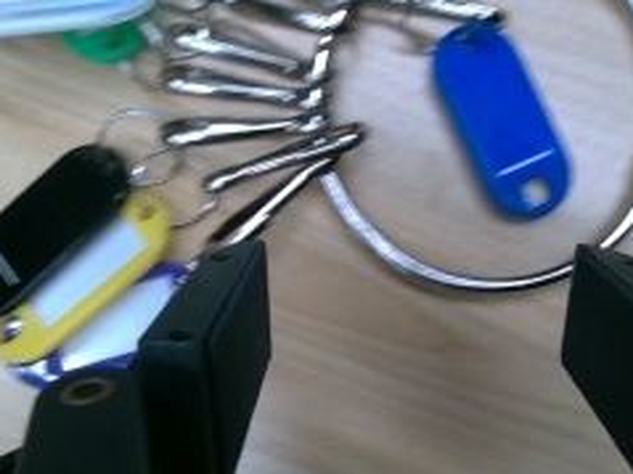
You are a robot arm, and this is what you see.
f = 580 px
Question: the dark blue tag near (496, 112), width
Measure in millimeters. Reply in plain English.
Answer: roughly 21 mm

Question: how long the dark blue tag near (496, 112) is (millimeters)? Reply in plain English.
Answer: That's around 48 mm.

